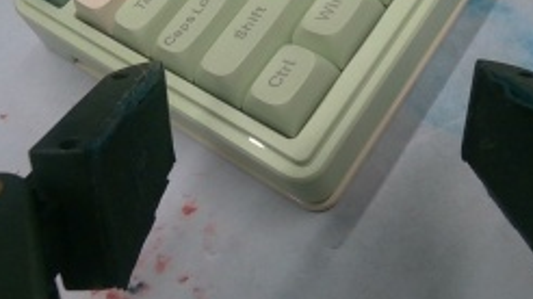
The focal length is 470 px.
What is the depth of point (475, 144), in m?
0.10
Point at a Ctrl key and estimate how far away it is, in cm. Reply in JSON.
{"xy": [295, 79], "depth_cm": 12.1}
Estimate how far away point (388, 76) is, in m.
0.13
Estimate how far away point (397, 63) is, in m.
0.13
